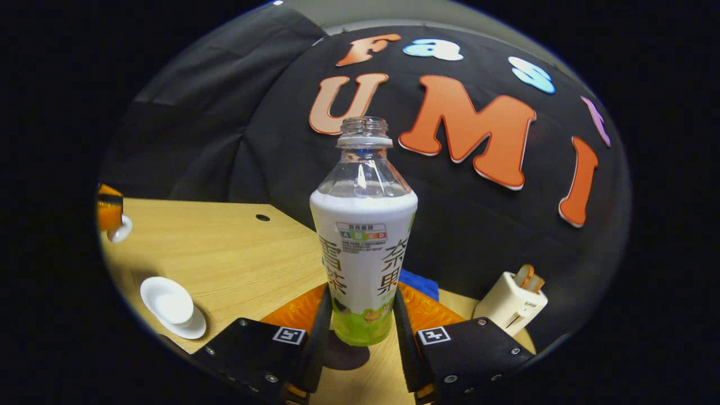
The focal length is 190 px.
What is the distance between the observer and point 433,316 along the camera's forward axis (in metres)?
0.08

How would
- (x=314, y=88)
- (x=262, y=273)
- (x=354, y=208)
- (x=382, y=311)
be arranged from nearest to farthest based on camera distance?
(x=354, y=208) < (x=382, y=311) < (x=262, y=273) < (x=314, y=88)

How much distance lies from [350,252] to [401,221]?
29 millimetres

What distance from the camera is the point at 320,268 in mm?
382

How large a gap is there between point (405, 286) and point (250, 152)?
788 mm

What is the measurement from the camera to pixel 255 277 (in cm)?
27.0

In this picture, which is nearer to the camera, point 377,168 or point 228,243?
point 377,168

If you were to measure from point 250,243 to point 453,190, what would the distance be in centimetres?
52.0

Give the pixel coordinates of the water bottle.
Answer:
[364,242]

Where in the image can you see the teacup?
(168,303)

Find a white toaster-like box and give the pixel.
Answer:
(508, 304)

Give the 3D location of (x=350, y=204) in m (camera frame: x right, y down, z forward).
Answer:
(-0.004, -0.001, 0.076)

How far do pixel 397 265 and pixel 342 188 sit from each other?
0.06 metres

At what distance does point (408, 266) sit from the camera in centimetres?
46.6

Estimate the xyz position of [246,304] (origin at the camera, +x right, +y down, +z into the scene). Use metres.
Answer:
(-0.179, 0.172, 0.201)

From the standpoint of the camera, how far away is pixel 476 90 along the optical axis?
0.33m

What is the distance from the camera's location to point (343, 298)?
0.10m

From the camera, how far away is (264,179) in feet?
2.23

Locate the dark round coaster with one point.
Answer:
(344, 356)

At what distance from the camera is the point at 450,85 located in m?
0.36
